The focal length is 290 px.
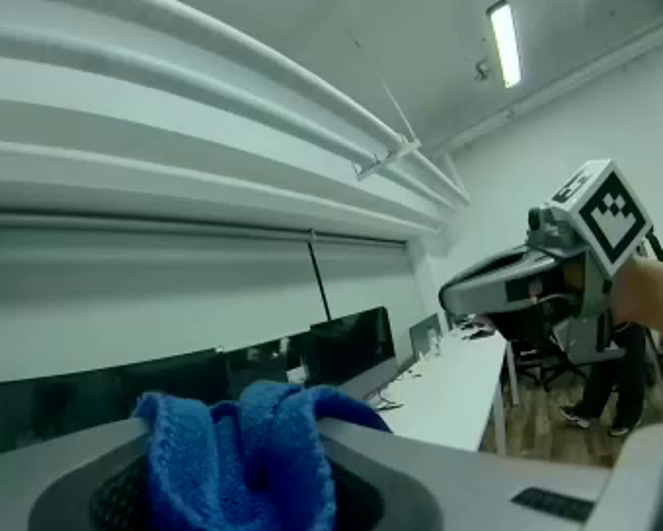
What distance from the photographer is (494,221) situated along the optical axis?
11.963ft

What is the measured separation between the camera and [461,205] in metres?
3.850

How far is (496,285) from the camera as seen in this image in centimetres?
25.8

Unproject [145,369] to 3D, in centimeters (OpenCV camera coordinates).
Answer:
(-42.3, 25.9, 57.8)

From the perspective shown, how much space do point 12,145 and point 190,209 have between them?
2.425 feet

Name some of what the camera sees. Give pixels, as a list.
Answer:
- cloth (234, 475)

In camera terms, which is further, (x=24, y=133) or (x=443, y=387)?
(x=443, y=387)

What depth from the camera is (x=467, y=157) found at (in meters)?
3.847

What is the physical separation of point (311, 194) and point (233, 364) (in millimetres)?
1115

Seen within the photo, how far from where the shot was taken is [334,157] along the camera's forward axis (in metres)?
1.967

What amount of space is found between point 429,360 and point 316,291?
0.956 meters

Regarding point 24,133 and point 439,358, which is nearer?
point 24,133

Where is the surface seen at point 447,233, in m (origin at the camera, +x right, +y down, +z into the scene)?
(1.502, -0.401, 3.942)

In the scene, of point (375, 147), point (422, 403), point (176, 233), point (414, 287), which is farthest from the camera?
point (414, 287)

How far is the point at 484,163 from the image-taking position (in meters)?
3.727

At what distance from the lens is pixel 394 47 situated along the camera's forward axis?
2404 mm

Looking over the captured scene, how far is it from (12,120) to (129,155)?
1.459 ft

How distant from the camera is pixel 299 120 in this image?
1.231 meters
